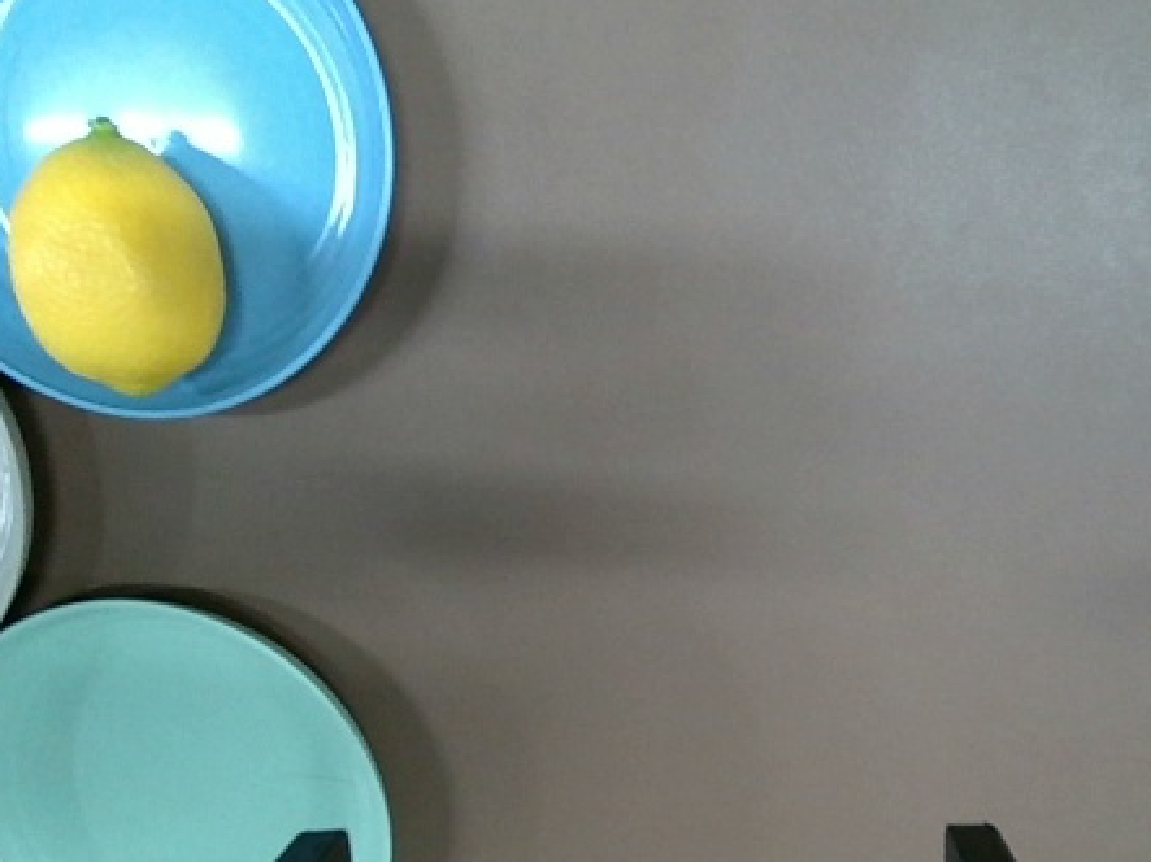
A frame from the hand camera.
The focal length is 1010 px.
From this photo, how wide is the lemon near (115, 250)? Answer in mm. A rough figure will do. Answer in JSON.
Answer: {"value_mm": 68}
Which is the more faraway one, the lemon near (115, 250) or the mint-green plate near (131, 754)? Answer in JSON.
Answer: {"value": "mint-green plate"}
